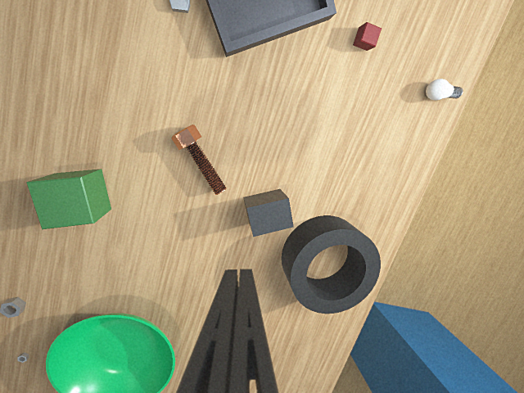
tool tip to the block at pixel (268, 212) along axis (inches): 7.3
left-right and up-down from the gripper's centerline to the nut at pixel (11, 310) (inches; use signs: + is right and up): (-11.2, -7.4)
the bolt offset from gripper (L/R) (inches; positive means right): -1.9
